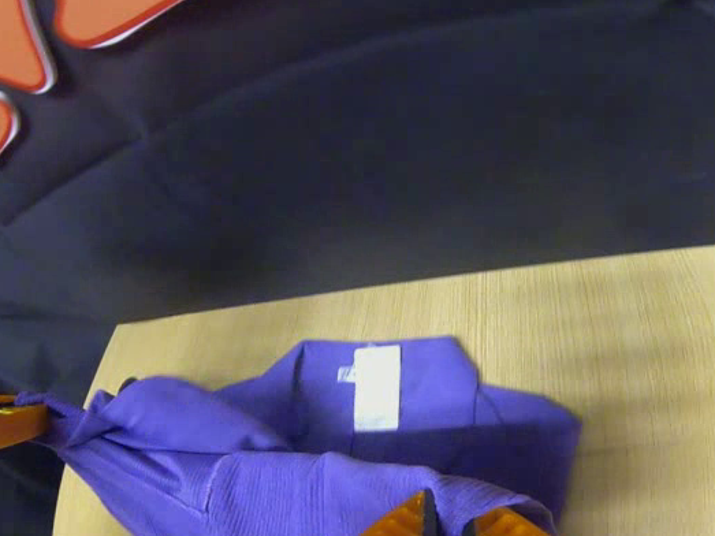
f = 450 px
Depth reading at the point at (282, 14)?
18.3 cm
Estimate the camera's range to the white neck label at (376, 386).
39.7 cm
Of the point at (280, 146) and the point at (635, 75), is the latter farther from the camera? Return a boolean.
false
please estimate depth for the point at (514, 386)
34.6 cm
